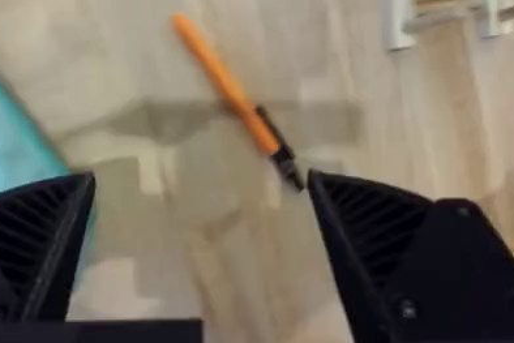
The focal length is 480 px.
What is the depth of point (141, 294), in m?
0.332
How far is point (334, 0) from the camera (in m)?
0.326
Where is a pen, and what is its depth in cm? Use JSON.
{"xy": [255, 116], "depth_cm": 32.0}
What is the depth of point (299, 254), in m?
0.339
